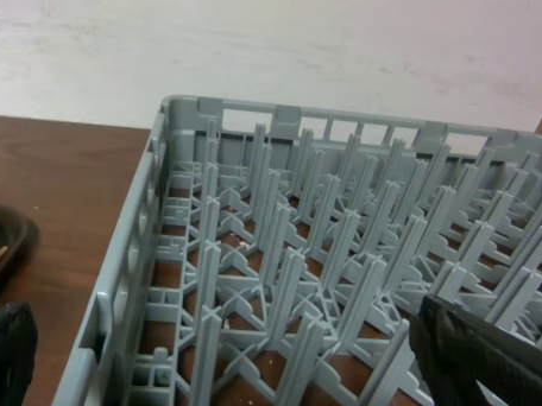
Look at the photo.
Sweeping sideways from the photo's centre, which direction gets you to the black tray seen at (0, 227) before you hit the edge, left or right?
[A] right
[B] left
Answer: [B] left
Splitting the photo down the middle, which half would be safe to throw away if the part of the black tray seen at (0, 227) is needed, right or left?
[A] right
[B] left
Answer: [A] right
